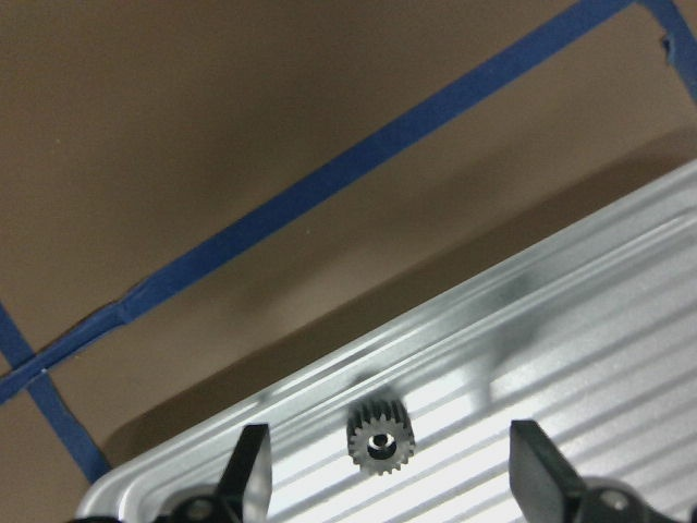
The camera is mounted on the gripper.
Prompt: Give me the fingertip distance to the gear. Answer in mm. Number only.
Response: 6

